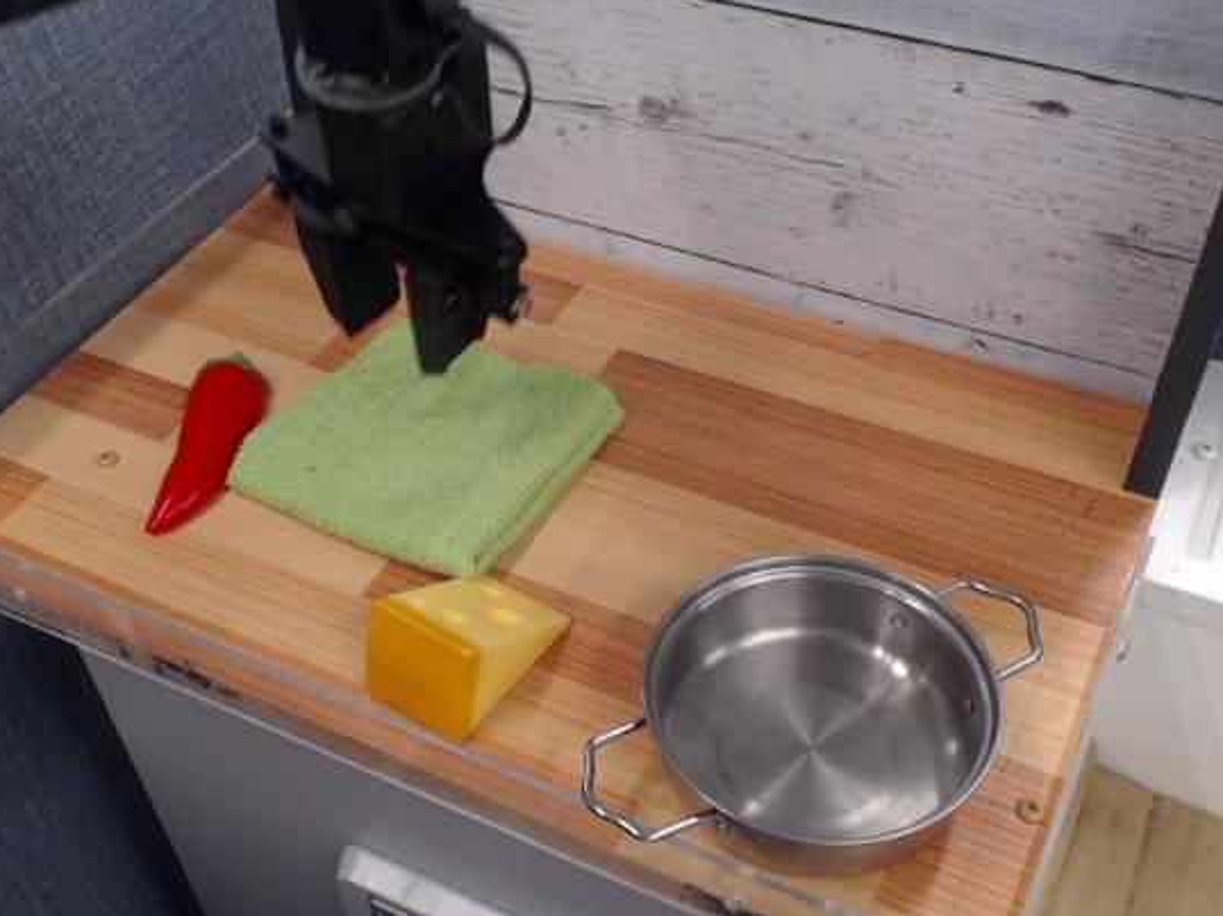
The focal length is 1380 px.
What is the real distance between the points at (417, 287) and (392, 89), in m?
0.066
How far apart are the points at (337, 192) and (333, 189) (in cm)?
0.2
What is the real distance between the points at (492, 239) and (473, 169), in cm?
3.2
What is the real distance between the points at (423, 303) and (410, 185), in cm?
3.8
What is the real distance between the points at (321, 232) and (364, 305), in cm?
4.0
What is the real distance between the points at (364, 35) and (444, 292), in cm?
8.1
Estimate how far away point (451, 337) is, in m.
0.436
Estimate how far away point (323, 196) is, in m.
0.438
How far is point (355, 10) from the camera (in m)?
0.360
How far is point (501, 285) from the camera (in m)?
0.415
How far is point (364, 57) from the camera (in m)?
0.372
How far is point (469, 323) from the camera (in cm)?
45.7
